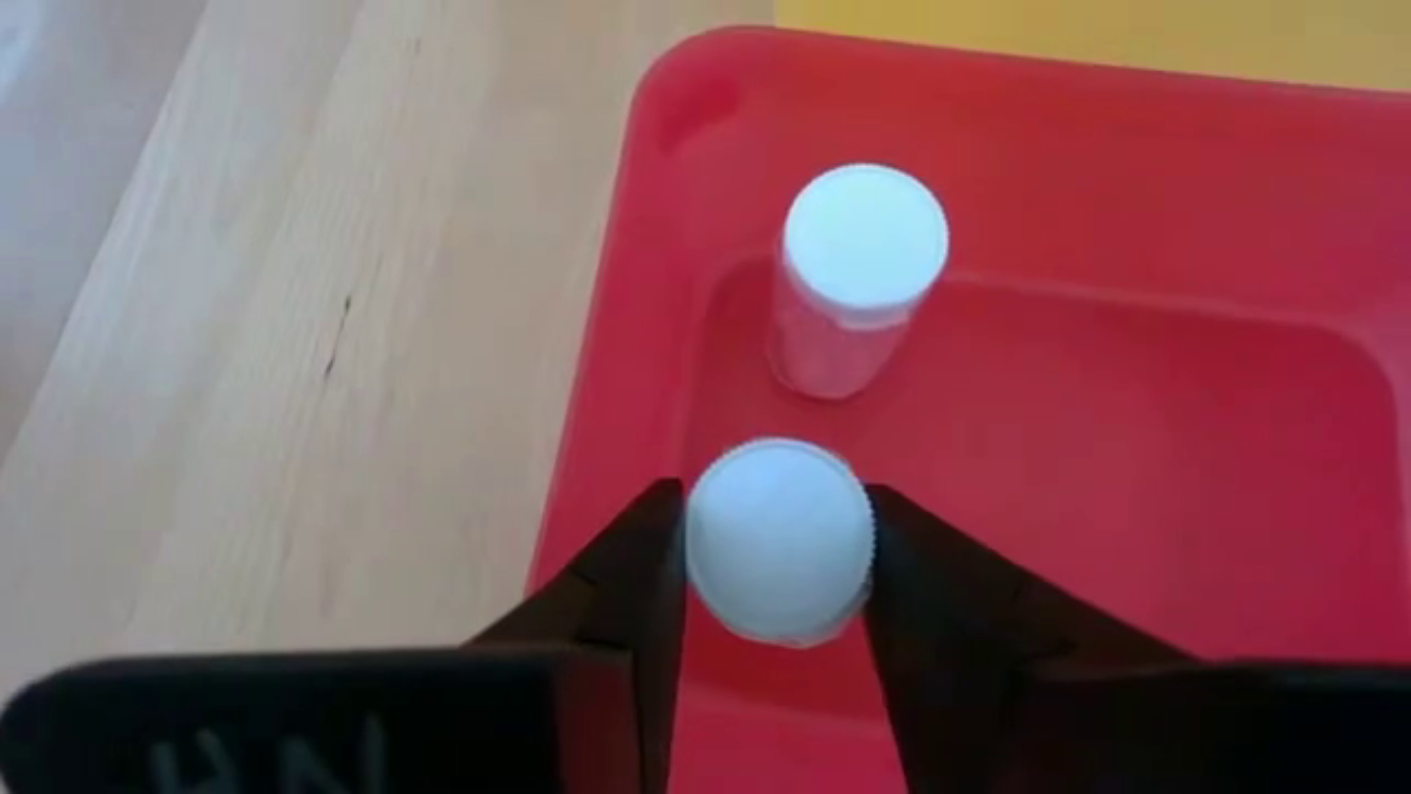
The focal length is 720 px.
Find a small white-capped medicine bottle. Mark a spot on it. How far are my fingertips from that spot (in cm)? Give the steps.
Where the fingertips would meet: at (778, 530), depth ≈ 11.0 cm
Small white-capped medicine bottle: at (777, 541), depth ≈ 9.4 cm
Forward = object depth − fingertip depth = 9.4 − 11.0 = -1.6 cm
Right of the fingertips ≈ -0.1 cm
Down from the fingertips ≈ -0.1 cm
Total distance = √(forward² + right² + down²) = √((-1.6)² + (-0.1)² + (-0.1)²) = 1.6 cm
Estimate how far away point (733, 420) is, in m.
0.174
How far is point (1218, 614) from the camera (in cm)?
15.8
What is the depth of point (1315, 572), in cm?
15.9
